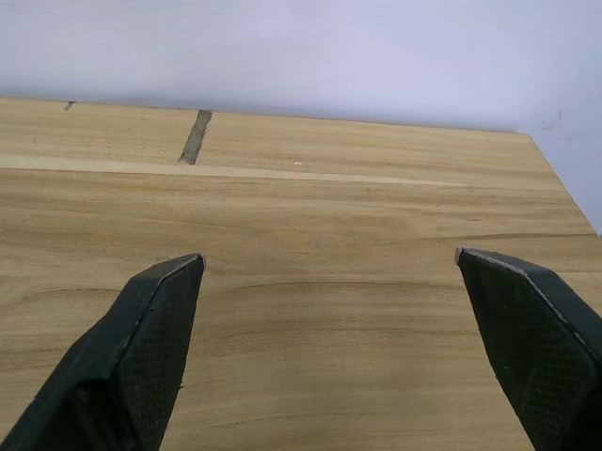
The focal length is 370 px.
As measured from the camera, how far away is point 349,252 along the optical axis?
17.7cm

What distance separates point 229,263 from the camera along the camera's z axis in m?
0.162

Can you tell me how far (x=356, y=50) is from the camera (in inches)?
9.05

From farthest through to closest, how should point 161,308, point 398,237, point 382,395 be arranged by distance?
point 398,237
point 382,395
point 161,308

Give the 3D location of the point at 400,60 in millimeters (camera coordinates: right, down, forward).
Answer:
(64, -106, 237)

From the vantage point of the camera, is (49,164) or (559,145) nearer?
(49,164)

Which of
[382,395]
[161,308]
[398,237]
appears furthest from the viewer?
[398,237]

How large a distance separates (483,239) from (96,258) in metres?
0.189

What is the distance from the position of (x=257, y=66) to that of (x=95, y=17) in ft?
0.313

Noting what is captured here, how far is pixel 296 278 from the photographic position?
163 mm

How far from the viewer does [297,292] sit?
0.158m

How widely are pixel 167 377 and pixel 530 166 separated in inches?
10.55

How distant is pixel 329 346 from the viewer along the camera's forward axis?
0.144 m

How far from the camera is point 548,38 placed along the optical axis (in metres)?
0.232

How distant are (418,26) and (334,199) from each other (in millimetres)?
122

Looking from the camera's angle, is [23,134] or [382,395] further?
[23,134]

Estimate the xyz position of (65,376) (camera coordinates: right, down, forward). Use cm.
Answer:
(-3.7, 2.4, 5.6)

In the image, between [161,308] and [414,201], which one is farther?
[414,201]

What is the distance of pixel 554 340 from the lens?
0.064m

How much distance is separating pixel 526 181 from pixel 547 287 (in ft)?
0.651

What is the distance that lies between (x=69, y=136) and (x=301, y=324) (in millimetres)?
169

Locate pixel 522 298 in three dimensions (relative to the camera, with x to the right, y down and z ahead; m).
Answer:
(0.045, 0.015, 0.073)

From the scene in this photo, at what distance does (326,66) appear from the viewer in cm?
23.7
